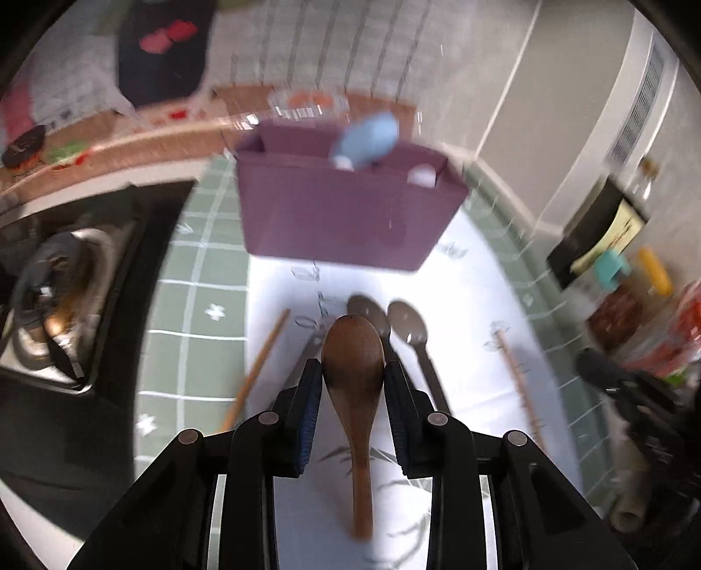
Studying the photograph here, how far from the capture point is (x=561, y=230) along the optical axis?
33.3cm

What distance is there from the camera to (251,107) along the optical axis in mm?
301

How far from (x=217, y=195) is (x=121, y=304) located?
0.173 m

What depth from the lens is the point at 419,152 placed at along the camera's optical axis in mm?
231

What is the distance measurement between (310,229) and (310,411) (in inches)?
6.25

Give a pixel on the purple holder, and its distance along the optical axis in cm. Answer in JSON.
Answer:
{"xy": [346, 215], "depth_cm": 20.5}

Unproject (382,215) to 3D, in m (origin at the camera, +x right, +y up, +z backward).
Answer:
(0.024, 0.064, -0.206)

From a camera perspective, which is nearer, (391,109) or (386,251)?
(386,251)

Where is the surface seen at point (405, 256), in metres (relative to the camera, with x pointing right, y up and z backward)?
(0.051, 0.038, -0.250)

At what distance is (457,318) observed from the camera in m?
0.251

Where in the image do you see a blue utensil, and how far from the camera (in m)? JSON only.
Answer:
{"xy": [366, 140], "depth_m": 0.177}

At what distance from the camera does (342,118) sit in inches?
13.59

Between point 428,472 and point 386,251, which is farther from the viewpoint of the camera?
point 386,251

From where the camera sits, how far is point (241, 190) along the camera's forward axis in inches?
7.16

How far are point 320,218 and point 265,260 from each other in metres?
0.072

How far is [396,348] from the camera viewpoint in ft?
0.709

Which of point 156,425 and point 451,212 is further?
point 451,212

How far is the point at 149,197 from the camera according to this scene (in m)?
0.258

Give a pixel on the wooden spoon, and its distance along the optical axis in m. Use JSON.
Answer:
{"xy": [353, 364], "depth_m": 0.124}

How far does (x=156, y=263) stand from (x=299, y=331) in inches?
6.14
